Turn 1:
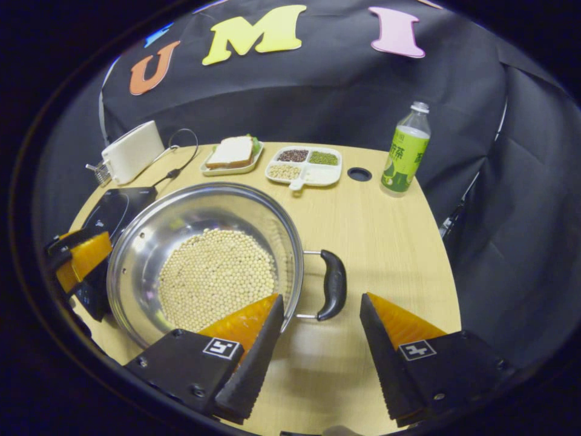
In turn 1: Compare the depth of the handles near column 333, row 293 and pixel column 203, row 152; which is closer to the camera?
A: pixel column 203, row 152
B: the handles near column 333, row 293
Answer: B: the handles near column 333, row 293
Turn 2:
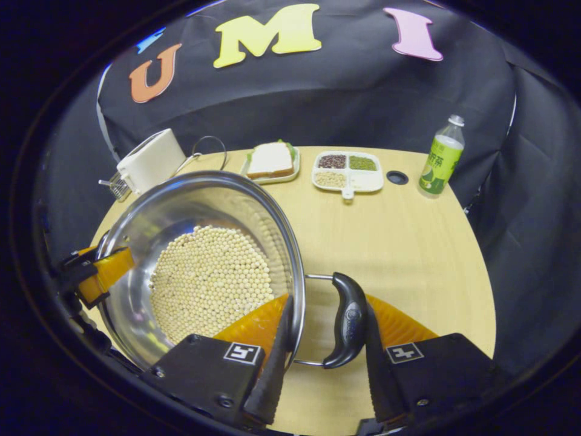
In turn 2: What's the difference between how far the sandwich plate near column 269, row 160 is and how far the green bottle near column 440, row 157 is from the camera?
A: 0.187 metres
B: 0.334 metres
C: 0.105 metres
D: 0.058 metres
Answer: A: 0.187 metres
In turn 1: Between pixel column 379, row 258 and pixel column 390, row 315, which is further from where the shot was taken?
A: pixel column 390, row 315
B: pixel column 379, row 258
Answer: B: pixel column 379, row 258
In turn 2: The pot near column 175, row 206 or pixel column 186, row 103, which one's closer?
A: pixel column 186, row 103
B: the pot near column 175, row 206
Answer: B: the pot near column 175, row 206
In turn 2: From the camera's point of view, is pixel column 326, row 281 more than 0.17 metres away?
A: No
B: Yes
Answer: B: Yes
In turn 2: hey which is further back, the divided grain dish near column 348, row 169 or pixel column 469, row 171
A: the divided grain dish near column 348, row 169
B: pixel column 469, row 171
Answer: B: pixel column 469, row 171
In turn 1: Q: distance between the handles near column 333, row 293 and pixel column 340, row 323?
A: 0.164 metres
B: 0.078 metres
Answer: B: 0.078 metres
